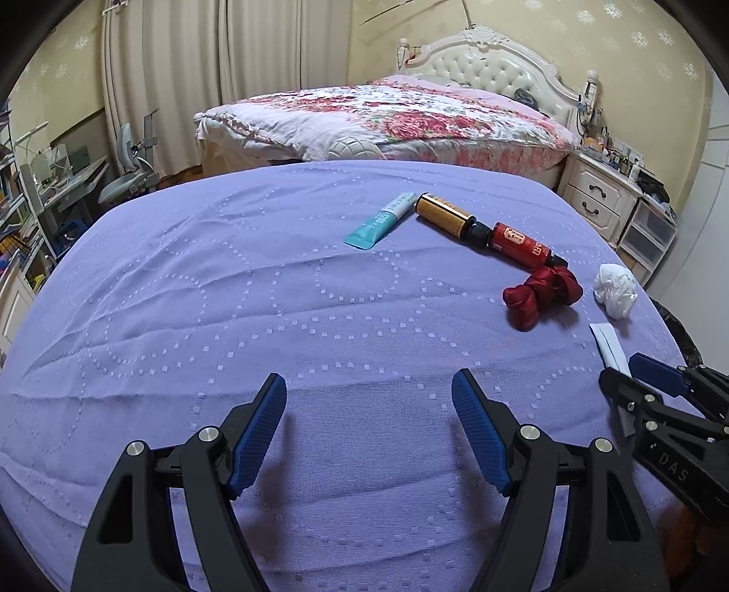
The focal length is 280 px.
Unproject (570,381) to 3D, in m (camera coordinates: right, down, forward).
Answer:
(0.125, 0.047, 0.136)

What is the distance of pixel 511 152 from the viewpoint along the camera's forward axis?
31.13 inches

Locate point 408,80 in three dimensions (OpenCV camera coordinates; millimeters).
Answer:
(324, -1857, 1728)

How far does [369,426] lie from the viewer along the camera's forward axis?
12.2 centimetres

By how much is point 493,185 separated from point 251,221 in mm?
298

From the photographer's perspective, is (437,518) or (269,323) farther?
(269,323)

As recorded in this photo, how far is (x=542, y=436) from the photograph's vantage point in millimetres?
66

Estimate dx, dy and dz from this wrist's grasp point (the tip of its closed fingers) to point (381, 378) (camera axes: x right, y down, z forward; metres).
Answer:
(0.007, 0.002, 0.009)

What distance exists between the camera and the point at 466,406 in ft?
0.320

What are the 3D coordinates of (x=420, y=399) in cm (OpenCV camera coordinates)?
(2.6, 4.6, 13.2)

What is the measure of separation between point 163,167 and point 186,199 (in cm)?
247.3

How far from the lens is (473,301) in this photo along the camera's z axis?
0.585 feet

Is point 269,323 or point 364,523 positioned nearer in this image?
point 364,523

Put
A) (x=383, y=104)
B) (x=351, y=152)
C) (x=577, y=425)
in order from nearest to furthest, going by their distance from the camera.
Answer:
(x=577, y=425)
(x=351, y=152)
(x=383, y=104)

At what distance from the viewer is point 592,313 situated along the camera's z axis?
17.3 centimetres

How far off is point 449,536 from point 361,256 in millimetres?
185

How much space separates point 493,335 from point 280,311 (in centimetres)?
13.2

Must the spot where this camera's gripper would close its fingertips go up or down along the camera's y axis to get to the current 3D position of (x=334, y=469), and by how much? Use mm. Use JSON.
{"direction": "down", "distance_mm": 37}

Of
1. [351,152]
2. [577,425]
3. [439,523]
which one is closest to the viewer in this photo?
[439,523]

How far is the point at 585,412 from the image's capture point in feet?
0.395

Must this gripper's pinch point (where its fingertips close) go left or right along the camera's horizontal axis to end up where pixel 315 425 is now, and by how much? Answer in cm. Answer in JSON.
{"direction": "left", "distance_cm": 2.5}

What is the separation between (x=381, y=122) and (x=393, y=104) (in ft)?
1.325

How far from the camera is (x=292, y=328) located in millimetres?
159

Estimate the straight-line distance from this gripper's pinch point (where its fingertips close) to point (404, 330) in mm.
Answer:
42

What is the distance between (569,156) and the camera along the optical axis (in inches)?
46.63

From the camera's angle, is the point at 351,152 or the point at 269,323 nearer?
the point at 269,323

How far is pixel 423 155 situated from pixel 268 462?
2.049 feet
